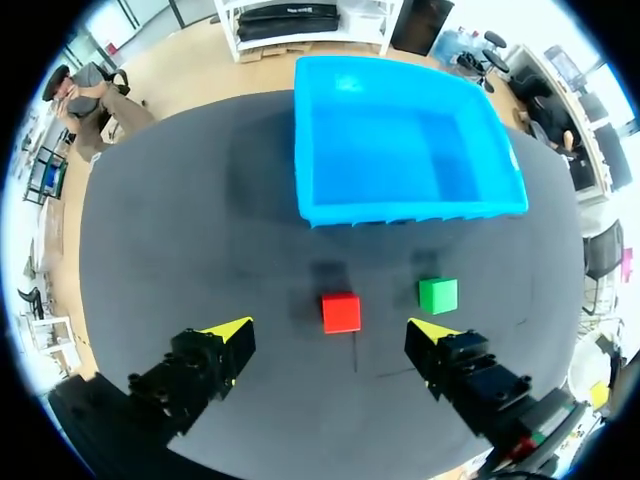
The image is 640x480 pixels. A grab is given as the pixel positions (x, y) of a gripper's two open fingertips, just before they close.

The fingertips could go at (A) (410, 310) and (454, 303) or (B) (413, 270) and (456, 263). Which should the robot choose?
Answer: A

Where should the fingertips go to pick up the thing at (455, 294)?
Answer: [[431, 330], [434, 255]]

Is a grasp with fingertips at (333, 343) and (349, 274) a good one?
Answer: Yes

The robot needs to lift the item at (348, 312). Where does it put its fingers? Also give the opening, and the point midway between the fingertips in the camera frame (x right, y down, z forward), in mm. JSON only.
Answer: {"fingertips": [[310, 311], [366, 308]], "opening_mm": 52, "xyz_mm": [8, 59, 185]}

